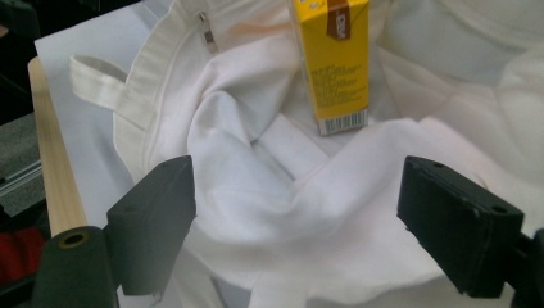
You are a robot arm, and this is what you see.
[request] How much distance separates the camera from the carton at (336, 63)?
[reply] 18.3 centimeters
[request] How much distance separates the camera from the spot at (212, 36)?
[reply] 26.4 centimeters
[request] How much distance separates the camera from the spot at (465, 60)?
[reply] 18.0 centimeters
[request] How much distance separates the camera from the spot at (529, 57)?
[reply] 16.0 centimeters
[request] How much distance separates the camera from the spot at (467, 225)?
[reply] 6.7 centimeters
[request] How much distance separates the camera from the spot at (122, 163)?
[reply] 25.3 centimeters
